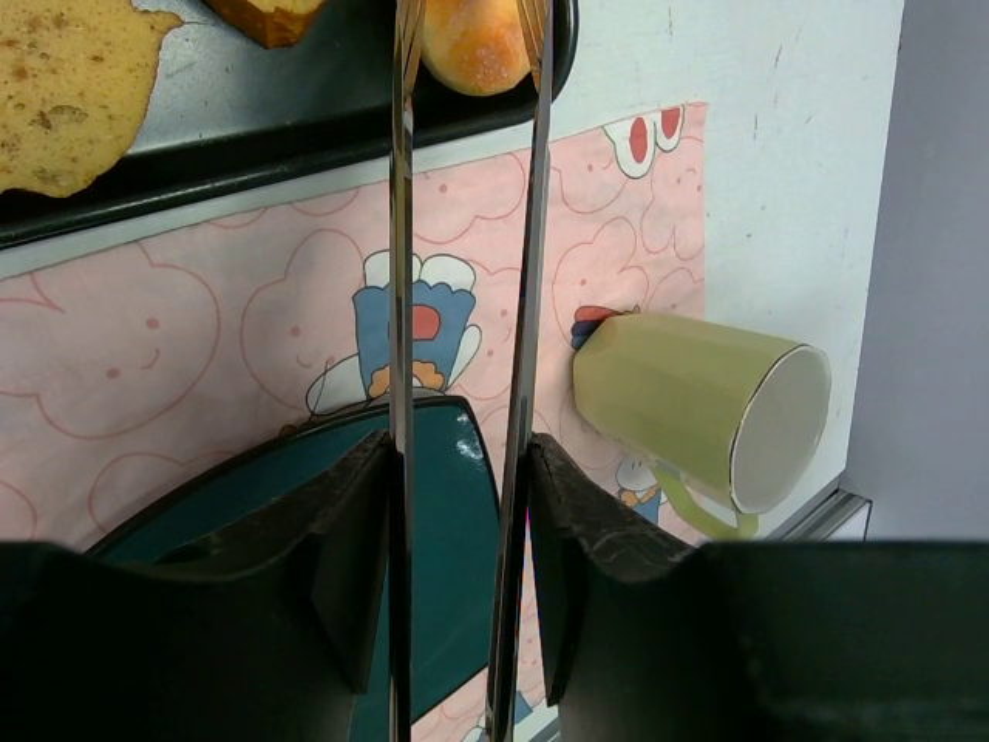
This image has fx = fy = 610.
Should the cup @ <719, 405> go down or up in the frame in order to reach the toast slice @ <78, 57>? up
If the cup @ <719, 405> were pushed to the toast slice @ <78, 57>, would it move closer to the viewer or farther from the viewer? closer
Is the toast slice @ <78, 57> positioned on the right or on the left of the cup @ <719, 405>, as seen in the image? left
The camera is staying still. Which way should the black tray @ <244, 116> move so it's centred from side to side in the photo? right
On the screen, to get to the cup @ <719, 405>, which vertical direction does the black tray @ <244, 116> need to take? down
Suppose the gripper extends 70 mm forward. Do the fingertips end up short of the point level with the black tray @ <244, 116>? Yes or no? yes
